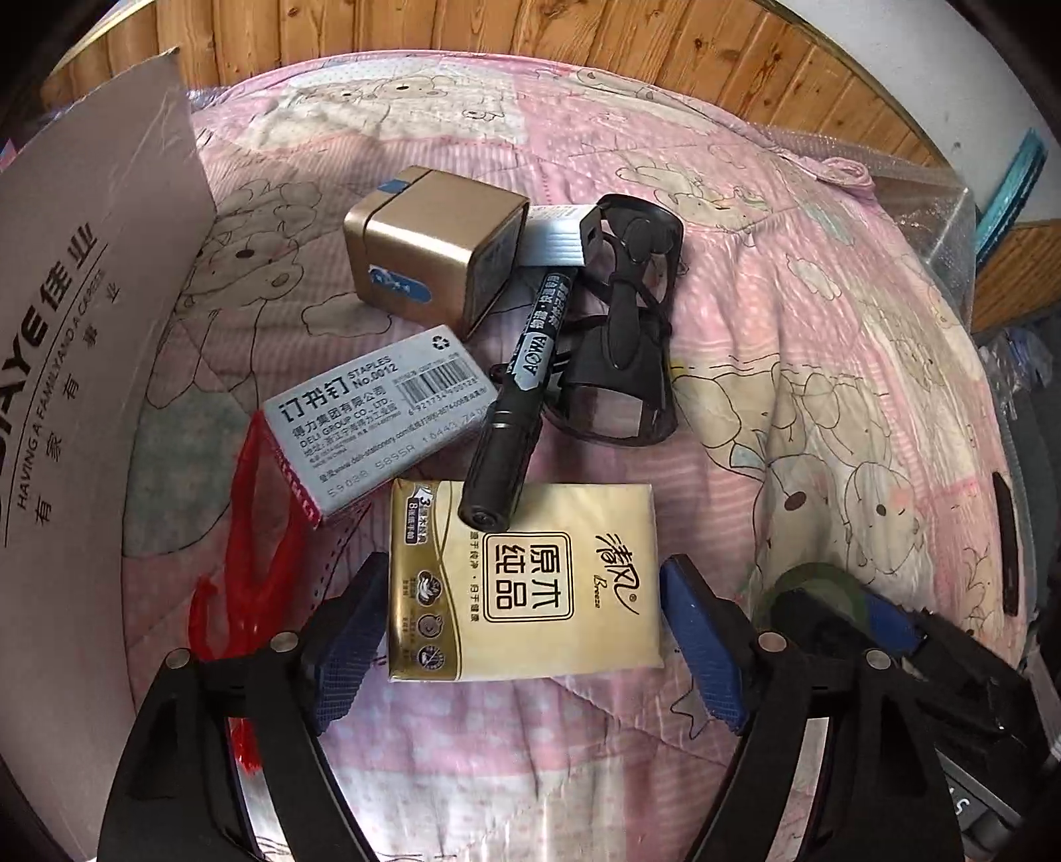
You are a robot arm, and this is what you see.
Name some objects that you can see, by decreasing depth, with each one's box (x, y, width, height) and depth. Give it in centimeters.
small white box: [517, 204, 86, 63], 14.8 cm
gold metallic box: [344, 166, 185, 173], 11.4 cm
black marker pen: [458, 268, 119, 264], 10.9 cm
white staples box: [263, 326, 233, 200], 10.2 cm

